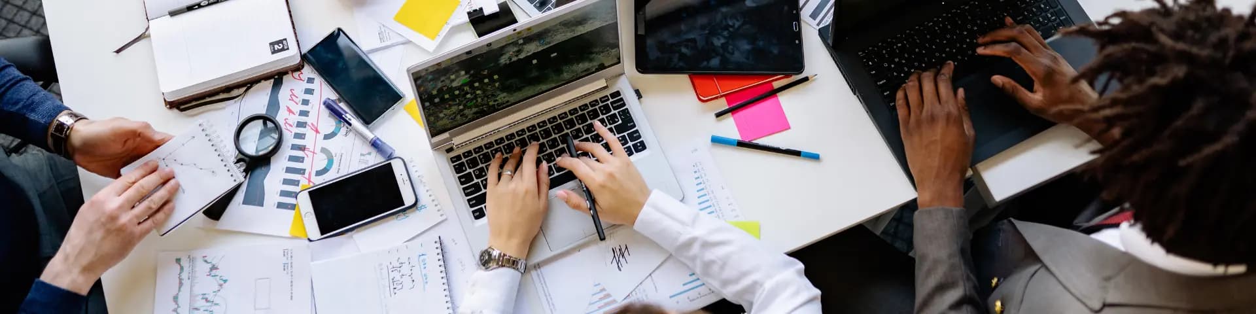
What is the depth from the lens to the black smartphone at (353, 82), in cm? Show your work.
Edges: (320, 40), (386, 113)
Actual size across the view ≈ 16.4 cm
Apparent size = √((386 − 320)² + (113 − 40)²) = 98 px
Focal length ≈ 700 px
Depth = focal length × actual size ÷ apparent size = 700 × 16.4 ÷ 98 = 117.1 cm
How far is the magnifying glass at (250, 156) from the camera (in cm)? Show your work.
Edges: (280, 124), (202, 214)
Actual size across the view ≈ 19.3 cm
Apparent size = √((280 − 202)² + (214 − 124)²) = 119 px
Depth = focal length × actual size ÷ apparent size = 700 × 19.3 ÷ 119 = 113.5 cm
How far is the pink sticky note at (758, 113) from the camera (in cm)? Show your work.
Edges: (732, 120), (781, 103)
Actual size across the view ≈ 8.5 cm
Apparent size = √((781 − 732)² + (120 − 103)²) = 52 px
Depth = focal length × actual size ÷ apparent size = 700 × 8.5 ÷ 52 = 114.4 cm
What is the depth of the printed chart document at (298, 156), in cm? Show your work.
Edges: (214, 227), (337, 119)
Actual size across the view ≈ 26.7 cm
Apparent size = √((337 − 214)² + (227 − 119)²) = 164 px
Depth = focal length × actual size ÷ apparent size = 700 × 26.7 ÷ 164 = 114.0 cm
